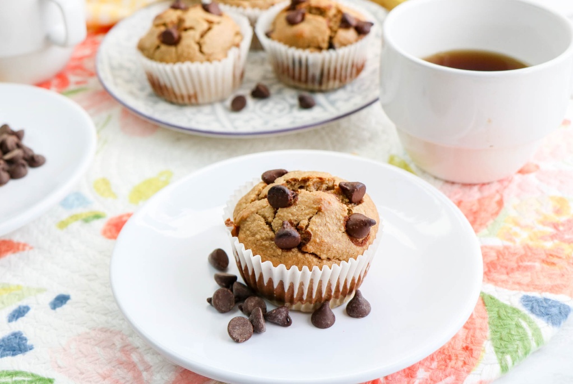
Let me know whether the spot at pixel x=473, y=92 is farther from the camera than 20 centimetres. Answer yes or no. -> Yes.
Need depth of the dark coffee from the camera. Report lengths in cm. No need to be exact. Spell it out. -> Forty-eight centimetres.
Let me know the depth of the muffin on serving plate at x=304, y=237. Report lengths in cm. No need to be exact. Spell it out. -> Thirty-eight centimetres.
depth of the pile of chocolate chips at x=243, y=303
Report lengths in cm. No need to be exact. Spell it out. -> Thirty-eight centimetres.
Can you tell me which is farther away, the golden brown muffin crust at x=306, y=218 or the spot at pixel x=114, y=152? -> The spot at pixel x=114, y=152.
